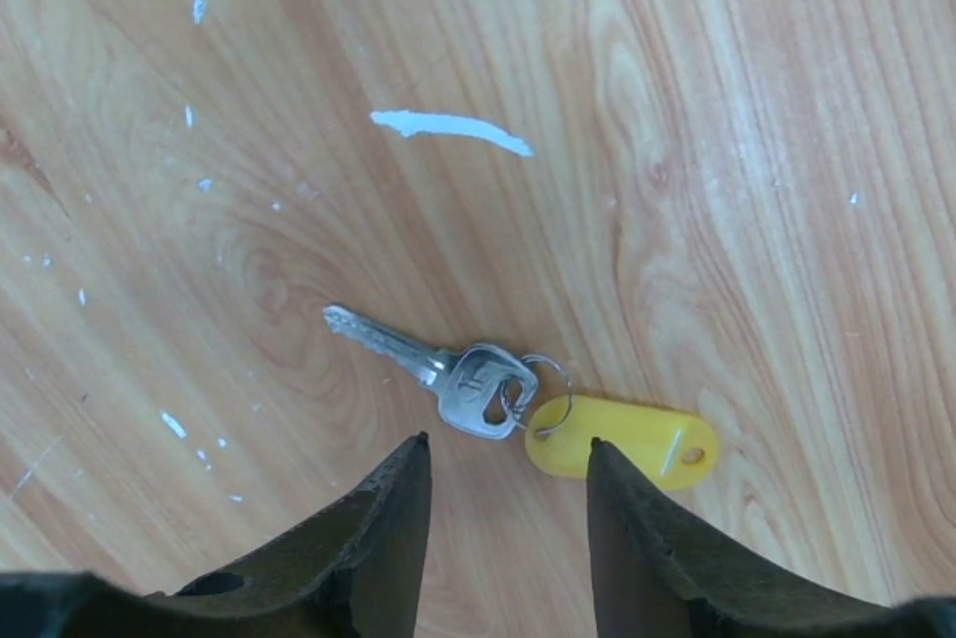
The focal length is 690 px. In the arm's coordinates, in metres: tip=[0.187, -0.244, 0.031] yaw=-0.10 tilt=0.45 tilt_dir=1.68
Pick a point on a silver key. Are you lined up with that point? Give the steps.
Silver key: at (462, 375)
Spot straight below the gripper: (518, 405)
Offset right in the picture ≈ -0.014 m
Offset up in the picture ≈ 0.008 m
Picture right, in the arm's axes = (cos(yaw), sin(yaw)) = (cos(-0.10), sin(-0.10)) = (0.995, -0.100)
Picture up, in the arm's axes = (-sin(yaw), cos(yaw)) = (0.100, 0.995)
Move = offset right × picture right + offset up × picture up = -0.014 × (0.995, -0.100) + 0.008 × (0.100, 0.995) = (-0.013, 0.009) m
New position = tip + move = (0.187, -0.244) + (-0.013, 0.009) = (0.174, -0.235) m
Distance to move = √((-0.013)² + 0.009²) = 0.016 m
Lined up (within 0.02 m)? 0.016 < 0.02, so yes
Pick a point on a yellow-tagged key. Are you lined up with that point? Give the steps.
Yellow-tagged key: at (663, 439)
Spot straight below the gripper: (518, 405)
Offset right in the picture ≈ 0.036 m
Offset up in the picture ≈ -0.007 m
Picture right, in the arm's axes = (cos(yaw), sin(yaw)) = (cos(-0.10), sin(-0.10)) = (0.995, -0.100)
Picture up, in the arm's axes = (-sin(yaw), cos(yaw)) = (0.100, 0.995)
Move = offset right × picture right + offset up × picture up = 0.036 × (0.995, -0.100) + (-0.007) × (0.100, 0.995) = (0.035, -0.011) m
New position = tip + move = (0.187, -0.244) + (0.035, -0.011) = (0.222, -0.255) m
Distance to move = √(0.035² + (-0.011)²) = 0.037 m
Lined up (within 0.02 m)? 0.037 ≥ 0.02, so no
